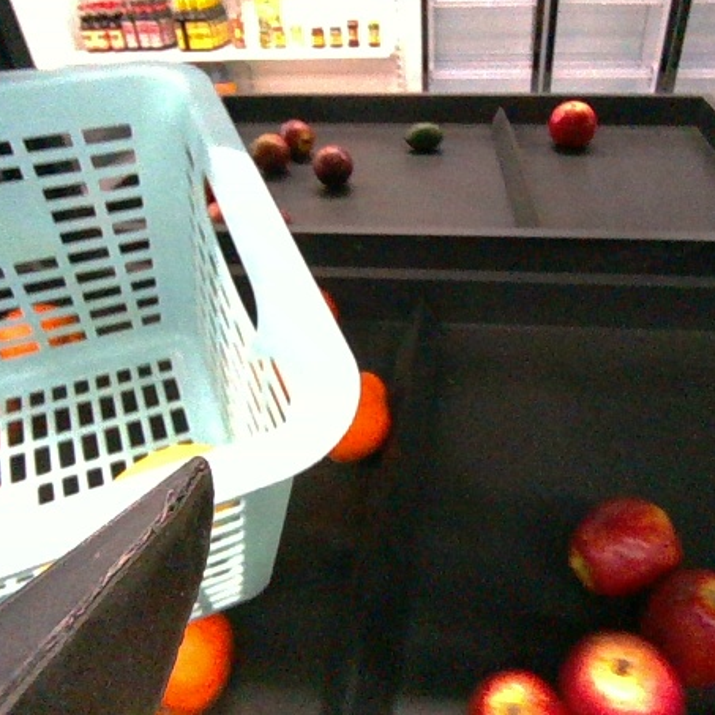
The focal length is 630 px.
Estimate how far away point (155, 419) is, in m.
0.423
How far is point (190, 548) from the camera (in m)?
0.090
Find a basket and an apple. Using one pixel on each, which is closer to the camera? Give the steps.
Basket: pixel (87, 340), depth: about 43.3 cm
Apple: pixel (624, 545), depth: about 48.9 cm
Compare the depths: 43.3 < 48.9
Closer to the camera: basket
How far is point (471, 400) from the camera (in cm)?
69.6
